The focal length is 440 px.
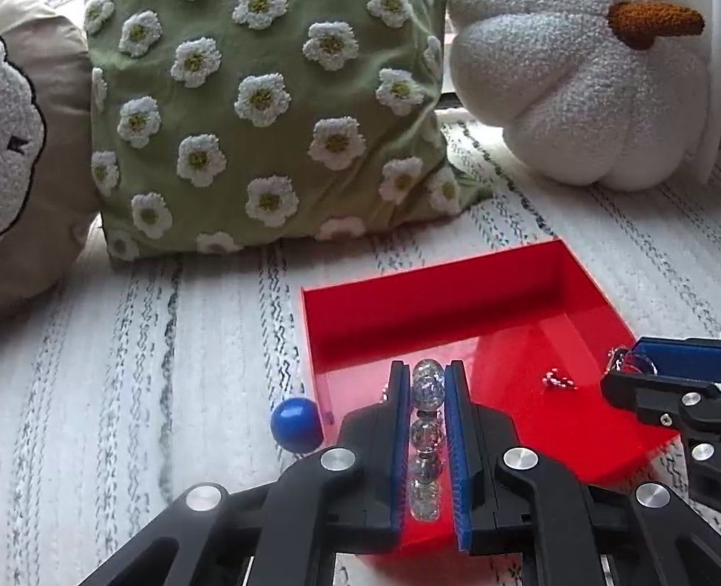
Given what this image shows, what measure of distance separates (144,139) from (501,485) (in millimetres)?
385

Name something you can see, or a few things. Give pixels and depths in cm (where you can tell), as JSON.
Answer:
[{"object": "white pumpkin cushion", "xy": [575, 51], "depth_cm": 33.3}, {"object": "blue ball", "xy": [294, 423], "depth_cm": 24.1}, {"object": "clear beaded bracelet", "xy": [426, 432]}, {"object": "red tray", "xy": [440, 292], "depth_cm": 31.9}, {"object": "green flower cushion", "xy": [270, 79], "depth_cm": 32.4}]

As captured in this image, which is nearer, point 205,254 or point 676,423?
point 676,423

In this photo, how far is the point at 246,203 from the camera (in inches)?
14.41

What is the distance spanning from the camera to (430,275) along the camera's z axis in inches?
12.08

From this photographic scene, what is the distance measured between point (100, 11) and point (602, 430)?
0.57m

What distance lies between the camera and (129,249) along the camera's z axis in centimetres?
39.9

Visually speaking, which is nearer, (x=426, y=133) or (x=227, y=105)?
(x=227, y=105)

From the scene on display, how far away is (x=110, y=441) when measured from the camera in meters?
0.29

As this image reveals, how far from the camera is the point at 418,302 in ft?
1.05

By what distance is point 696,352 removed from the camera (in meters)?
0.14

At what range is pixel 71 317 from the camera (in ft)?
1.24

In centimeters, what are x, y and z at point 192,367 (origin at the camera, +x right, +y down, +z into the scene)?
(-13.6, 6.0, 32.9)

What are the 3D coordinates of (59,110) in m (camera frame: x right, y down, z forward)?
(-0.309, -0.171, 0.331)

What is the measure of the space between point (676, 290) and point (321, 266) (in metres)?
0.33

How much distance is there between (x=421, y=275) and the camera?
0.30m

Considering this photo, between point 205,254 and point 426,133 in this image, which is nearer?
point 426,133

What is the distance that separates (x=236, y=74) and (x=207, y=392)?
0.840 ft
